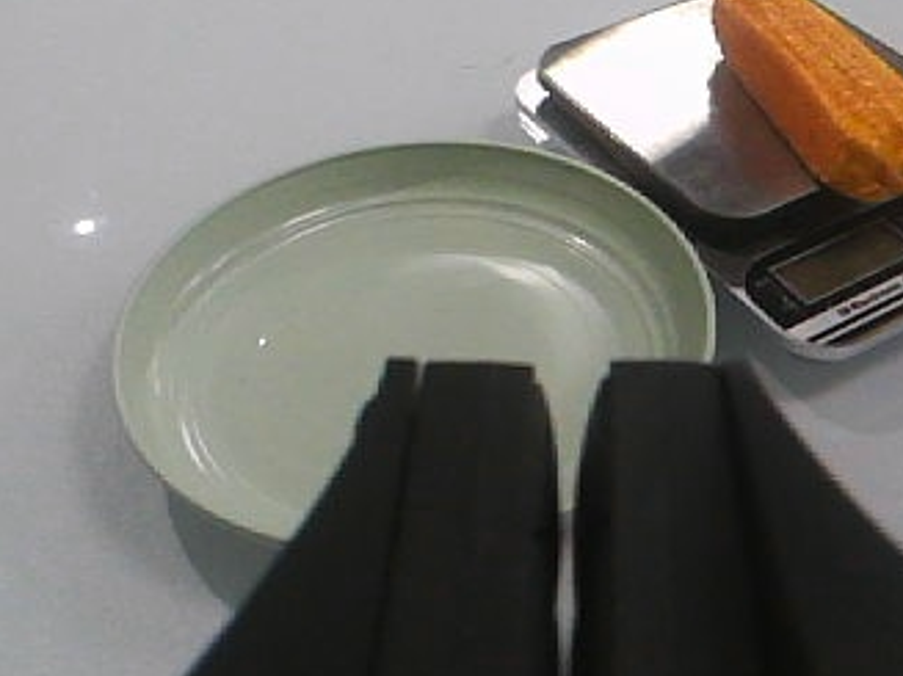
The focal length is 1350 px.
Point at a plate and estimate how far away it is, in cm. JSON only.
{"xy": [434, 249], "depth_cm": 51.3}
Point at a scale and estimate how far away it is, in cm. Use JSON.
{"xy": [642, 97], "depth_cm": 54.4}
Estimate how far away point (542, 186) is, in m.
0.52
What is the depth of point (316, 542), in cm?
8.6
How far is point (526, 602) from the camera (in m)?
0.08
